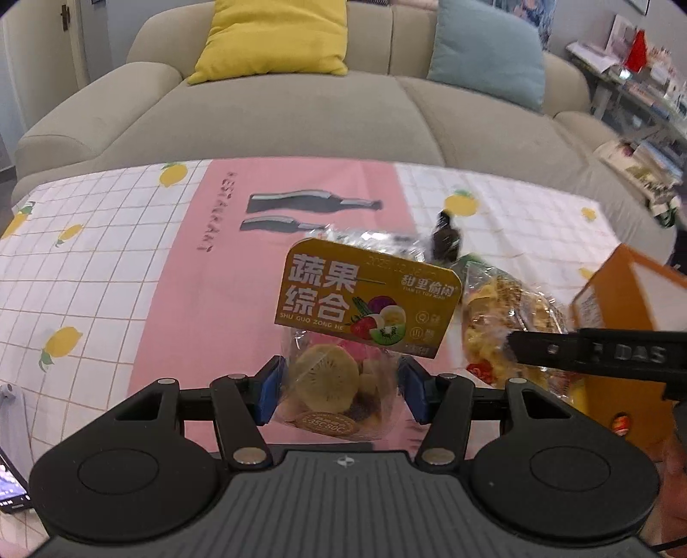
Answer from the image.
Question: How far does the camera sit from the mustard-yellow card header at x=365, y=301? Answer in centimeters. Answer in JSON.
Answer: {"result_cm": 11.9}

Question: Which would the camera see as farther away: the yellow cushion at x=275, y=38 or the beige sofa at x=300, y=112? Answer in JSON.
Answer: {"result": "yellow cushion"}

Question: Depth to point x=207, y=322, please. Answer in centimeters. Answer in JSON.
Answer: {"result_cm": 27.7}

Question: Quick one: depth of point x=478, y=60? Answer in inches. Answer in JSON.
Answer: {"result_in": 31.4}

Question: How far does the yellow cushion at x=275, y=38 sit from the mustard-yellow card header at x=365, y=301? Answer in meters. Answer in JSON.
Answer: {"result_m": 0.917}

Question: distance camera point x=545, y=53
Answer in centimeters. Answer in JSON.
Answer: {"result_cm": 88.8}

